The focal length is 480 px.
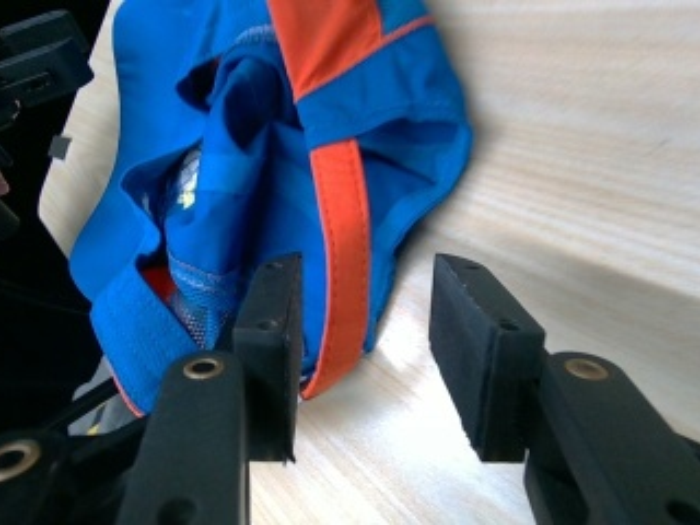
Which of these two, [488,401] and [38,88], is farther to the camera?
[38,88]

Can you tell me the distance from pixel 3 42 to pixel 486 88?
10.67 inches

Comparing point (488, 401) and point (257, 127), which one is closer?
point (488, 401)

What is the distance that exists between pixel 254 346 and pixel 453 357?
0.123 ft

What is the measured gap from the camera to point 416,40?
14.2cm

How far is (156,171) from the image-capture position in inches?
8.73

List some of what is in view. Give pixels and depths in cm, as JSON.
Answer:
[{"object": "orange strap", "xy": [346, 219], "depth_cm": 13.6}]

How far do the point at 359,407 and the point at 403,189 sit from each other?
7.0 centimetres

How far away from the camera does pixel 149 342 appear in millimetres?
172

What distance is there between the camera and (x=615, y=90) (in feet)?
0.397

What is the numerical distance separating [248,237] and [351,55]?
7.0 cm

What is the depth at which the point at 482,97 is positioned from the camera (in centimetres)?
14.5

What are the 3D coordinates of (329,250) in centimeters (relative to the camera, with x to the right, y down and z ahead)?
(-0.6, -0.3, 13.4)

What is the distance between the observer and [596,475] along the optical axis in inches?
2.10

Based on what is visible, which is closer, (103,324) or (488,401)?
(488,401)

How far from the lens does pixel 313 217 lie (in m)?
0.166

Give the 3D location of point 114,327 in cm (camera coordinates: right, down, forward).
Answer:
(-9.1, 2.5, 18.0)

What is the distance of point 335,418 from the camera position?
156 millimetres
